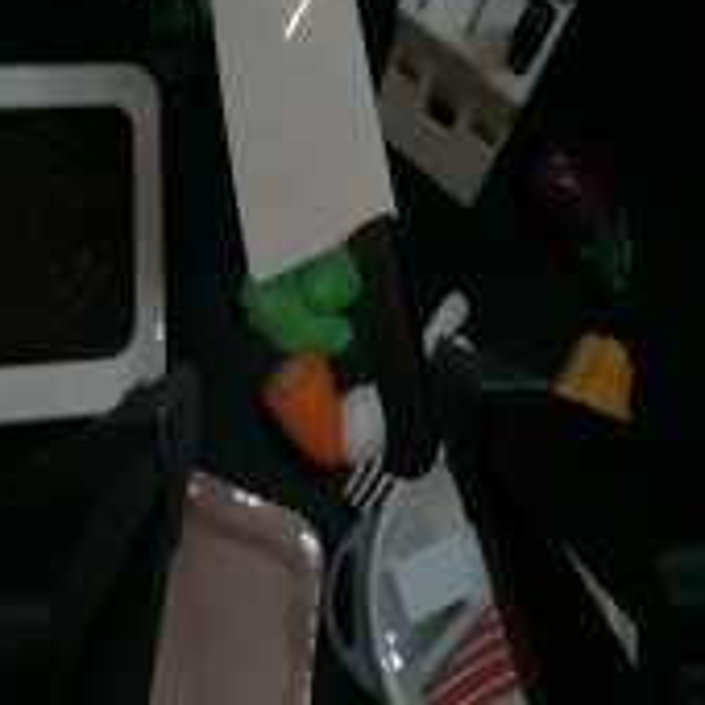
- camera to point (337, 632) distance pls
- 30.4 cm.
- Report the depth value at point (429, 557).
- 30.2 cm.
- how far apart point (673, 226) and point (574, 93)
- 9.2 cm.
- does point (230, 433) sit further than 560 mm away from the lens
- No.
